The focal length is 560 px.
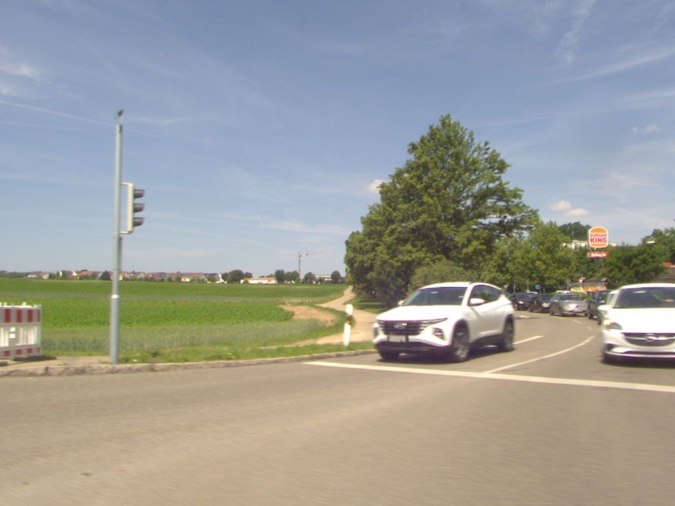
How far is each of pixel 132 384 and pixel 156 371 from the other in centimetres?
134

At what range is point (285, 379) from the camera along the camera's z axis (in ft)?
30.4

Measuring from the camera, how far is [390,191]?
32.2 meters

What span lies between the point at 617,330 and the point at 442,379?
3463mm

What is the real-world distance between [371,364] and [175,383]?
420cm

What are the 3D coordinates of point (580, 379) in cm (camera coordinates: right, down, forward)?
(381, 191, 867)

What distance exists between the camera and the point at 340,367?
1092 cm

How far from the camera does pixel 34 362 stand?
10825mm

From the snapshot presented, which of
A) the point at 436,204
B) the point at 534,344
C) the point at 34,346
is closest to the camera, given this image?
the point at 34,346

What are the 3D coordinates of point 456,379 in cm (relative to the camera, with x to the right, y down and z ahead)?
(193, 197, 901)

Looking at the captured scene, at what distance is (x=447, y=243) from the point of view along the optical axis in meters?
33.1

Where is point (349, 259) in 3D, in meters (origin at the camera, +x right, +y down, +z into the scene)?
(1.26, 0.66, 56.07)

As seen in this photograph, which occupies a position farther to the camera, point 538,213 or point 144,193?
point 538,213

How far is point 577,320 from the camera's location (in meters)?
30.5

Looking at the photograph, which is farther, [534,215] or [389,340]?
[534,215]

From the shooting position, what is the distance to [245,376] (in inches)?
376

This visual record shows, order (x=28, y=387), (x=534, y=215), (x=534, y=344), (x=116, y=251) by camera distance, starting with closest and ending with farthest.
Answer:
(x=28, y=387), (x=116, y=251), (x=534, y=344), (x=534, y=215)

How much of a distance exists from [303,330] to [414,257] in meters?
7.32

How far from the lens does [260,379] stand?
30.2 feet

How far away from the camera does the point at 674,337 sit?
954cm

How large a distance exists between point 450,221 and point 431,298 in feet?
73.5

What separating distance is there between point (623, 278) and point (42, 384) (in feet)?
178

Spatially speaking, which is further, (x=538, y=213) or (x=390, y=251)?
(x=538, y=213)
